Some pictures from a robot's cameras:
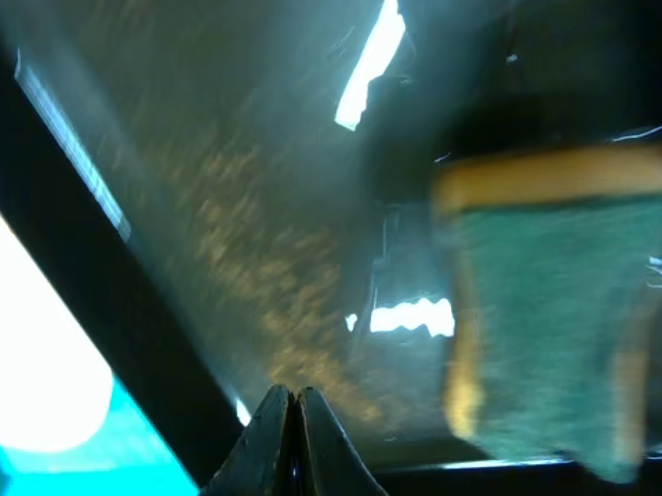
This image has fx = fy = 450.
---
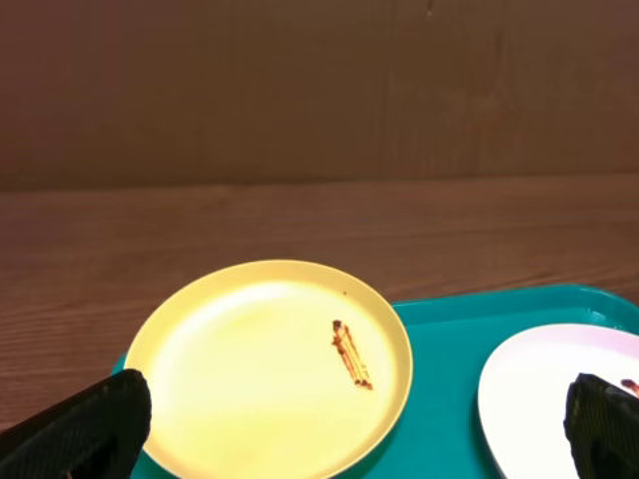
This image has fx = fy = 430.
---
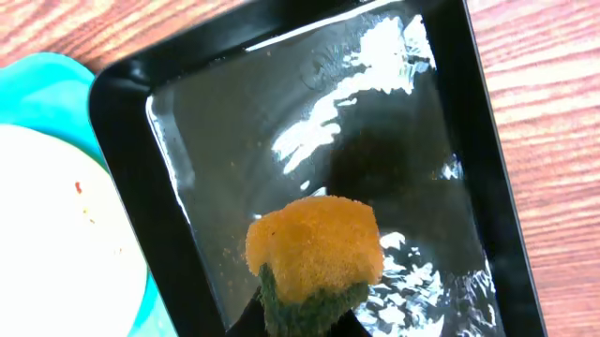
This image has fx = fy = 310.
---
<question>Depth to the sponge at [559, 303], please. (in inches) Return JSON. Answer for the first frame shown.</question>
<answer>{"estimate_in": 4.7}</answer>
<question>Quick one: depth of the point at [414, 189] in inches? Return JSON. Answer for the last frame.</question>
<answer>{"estimate_in": 6.8}</answer>
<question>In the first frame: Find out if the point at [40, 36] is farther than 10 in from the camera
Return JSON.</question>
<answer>{"estimate": false}</answer>
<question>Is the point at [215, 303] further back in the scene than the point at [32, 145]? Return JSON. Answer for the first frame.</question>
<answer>{"estimate": true}</answer>
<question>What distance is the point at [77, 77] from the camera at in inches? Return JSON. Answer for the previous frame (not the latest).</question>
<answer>{"estimate_in": 20.9}</answer>
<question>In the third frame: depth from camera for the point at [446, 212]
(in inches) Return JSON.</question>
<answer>{"estimate_in": 6.8}</answer>
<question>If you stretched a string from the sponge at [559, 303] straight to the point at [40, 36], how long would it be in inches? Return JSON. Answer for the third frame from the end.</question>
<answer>{"estimate_in": 7.1}</answer>
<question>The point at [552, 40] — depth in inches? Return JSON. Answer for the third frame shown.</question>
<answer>{"estimate_in": 5.9}</answer>
